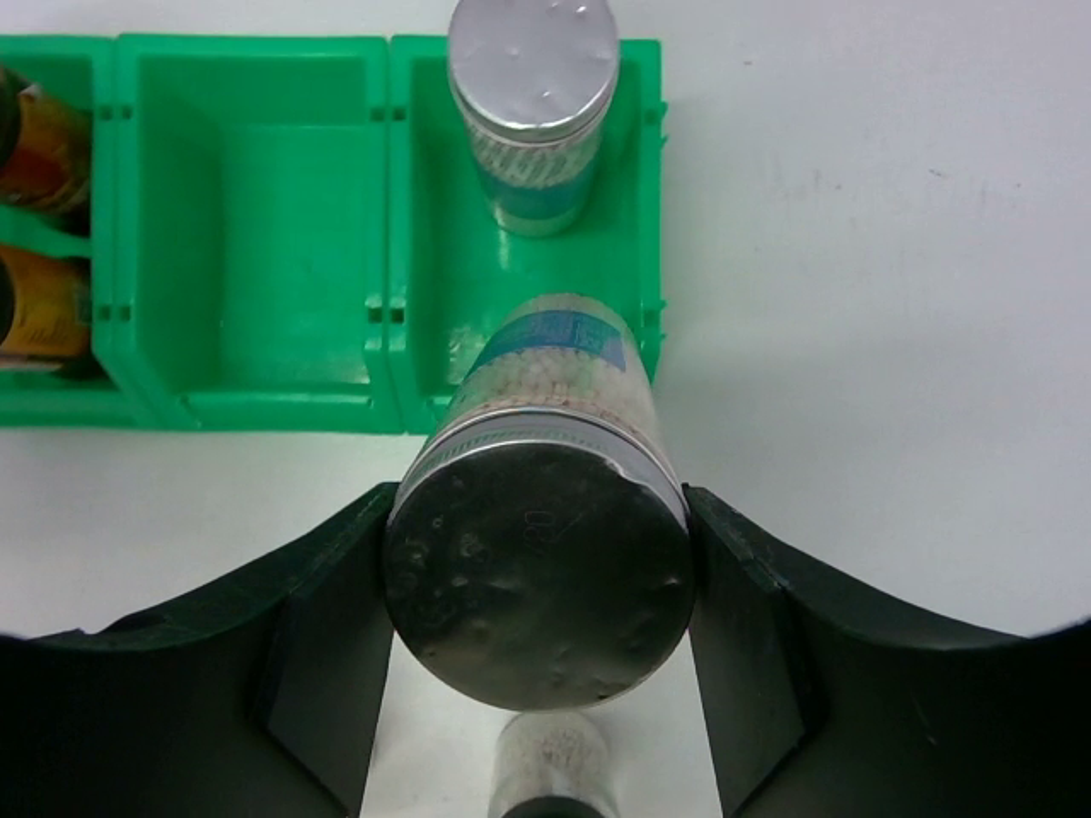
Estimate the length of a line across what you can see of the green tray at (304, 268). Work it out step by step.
Actual size ≈ 18.0 cm
Edges: (330, 430), (332, 39)
Apparent size = sqrt((332 - 330)^2 + (430 - 39)^2) = 391 px
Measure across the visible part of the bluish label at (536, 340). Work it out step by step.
Actual size ≈ 3.6 cm
Edges: (489, 341), (622, 340)
Apparent size = sqrt((622 - 489)^2 + (341 - 340)^2) = 133 px
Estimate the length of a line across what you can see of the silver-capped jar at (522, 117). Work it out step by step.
Actual size ≈ 4.8 cm
Edges: (462, 117), (604, 117)
Apparent size = 604 - 462 = 142 px
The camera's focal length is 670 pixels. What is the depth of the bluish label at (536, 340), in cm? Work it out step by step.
Distance from the camera = focal length * actual size / apparent size = 670 * 3.6 / 133 = 18.1 cm
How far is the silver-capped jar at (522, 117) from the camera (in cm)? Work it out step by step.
Distance from the camera = focal length * actual size / apparent size = 670 * 4.8 / 142 = 22.6 cm
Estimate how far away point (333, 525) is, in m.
0.115
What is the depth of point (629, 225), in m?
0.309
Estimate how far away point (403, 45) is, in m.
0.292
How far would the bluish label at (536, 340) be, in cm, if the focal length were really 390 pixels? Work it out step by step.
Distance from the camera = focal length * actual size / apparent size = 390 * 3.6 / 133 = 10.6 cm
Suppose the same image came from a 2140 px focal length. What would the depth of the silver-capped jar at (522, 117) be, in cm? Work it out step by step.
Distance from the camera = focal length * actual size / apparent size = 2140 * 4.8 / 142 = 72.3 cm
